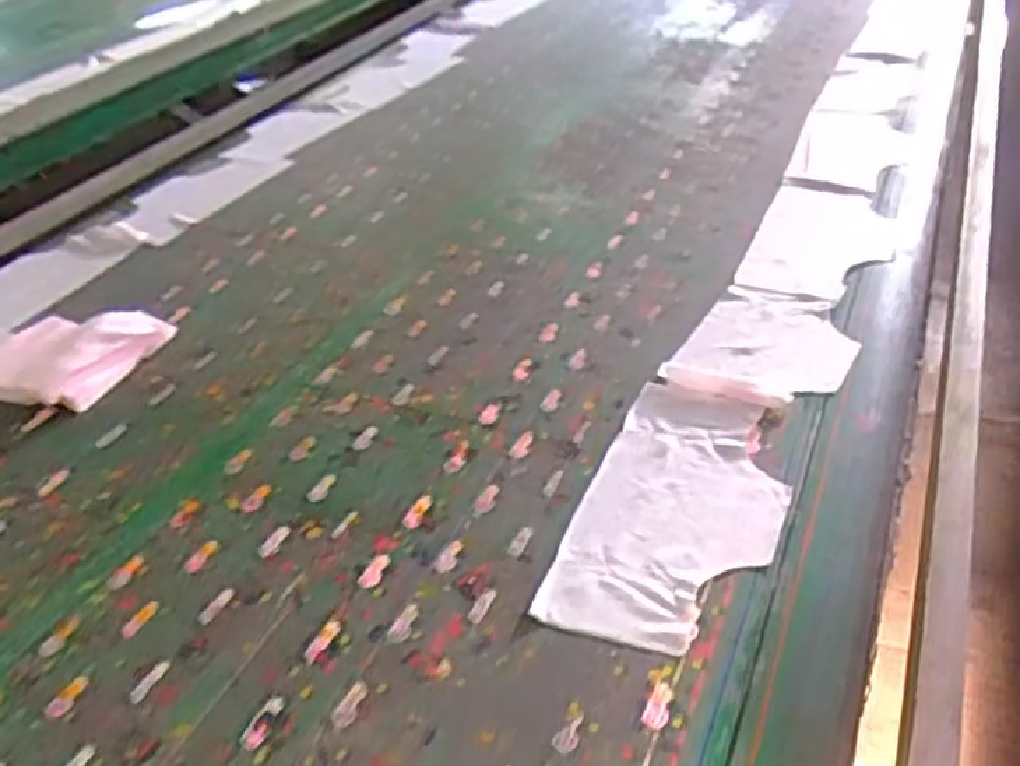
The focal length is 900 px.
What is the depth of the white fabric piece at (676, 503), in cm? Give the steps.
Edges: (740, 402), (625, 645)
True size ≈ 23.3 cm
Apparent size = √((740 - 625)² + (645 - 402)²) = 269 px
Depth = focal length · true size / apparent size = 900 · 23.3 / 269 = 78.0 cm
